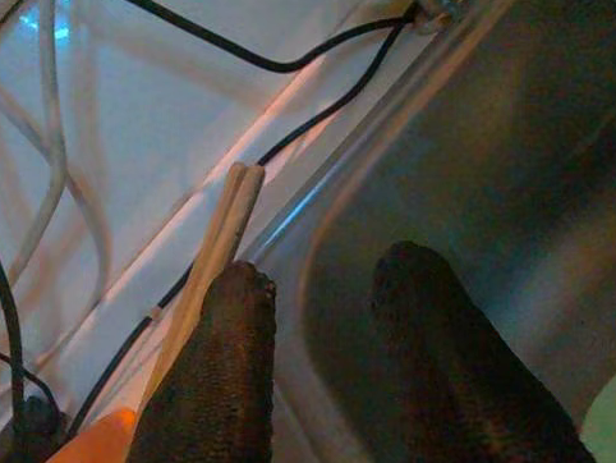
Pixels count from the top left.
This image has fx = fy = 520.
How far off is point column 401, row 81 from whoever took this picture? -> 0.34m.
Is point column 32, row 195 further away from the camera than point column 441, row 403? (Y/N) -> Y.
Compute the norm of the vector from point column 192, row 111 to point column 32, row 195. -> 0.12m.
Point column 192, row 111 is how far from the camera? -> 0.36m.
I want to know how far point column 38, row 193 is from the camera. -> 0.33m.
